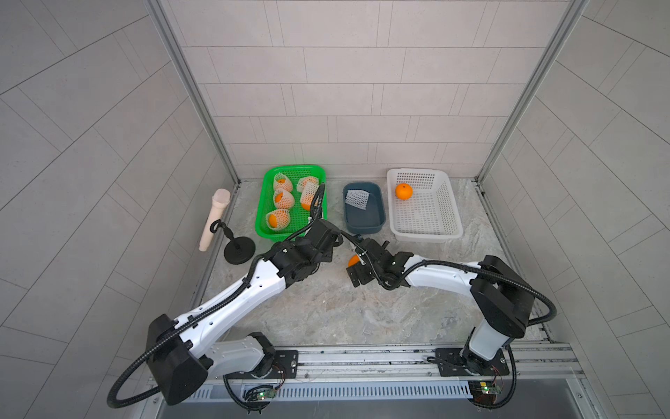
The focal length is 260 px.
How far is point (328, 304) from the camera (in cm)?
85.6
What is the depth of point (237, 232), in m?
1.028
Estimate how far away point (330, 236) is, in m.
0.572
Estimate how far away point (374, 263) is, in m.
0.677
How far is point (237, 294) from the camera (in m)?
0.445
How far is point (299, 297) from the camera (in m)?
0.868
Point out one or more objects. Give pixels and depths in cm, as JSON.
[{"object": "white foam net", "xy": [358, 198], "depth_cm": 108.8}, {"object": "orange front right", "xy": [403, 191], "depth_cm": 112.2}, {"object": "beige microphone", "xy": [221, 197], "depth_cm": 76.3}]
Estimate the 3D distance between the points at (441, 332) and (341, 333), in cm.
31.3
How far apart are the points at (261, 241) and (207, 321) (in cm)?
60.1
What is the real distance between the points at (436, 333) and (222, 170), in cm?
107.4
